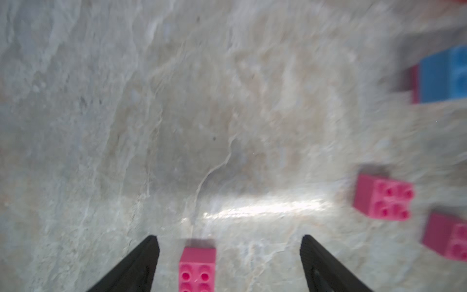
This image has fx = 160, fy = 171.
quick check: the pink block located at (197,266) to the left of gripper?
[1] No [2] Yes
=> [2] Yes
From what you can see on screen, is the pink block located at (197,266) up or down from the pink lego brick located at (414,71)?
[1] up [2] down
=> [2] down
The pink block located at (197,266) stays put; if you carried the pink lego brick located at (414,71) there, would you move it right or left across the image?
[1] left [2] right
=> [1] left
